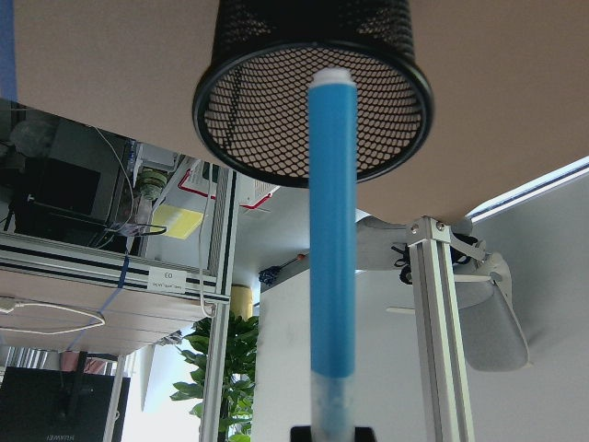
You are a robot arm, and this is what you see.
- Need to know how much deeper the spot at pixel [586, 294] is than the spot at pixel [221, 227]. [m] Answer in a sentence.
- That's about 0.41 meters.
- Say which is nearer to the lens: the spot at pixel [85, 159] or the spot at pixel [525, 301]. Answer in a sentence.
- The spot at pixel [85, 159] is nearer the lens.
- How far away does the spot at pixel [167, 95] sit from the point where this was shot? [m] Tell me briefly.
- Estimated at 0.29 meters.
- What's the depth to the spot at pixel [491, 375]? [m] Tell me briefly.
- 1.67 meters or so.
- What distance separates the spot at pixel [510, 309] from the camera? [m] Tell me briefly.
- Roughly 1.42 meters from the viewpoint.
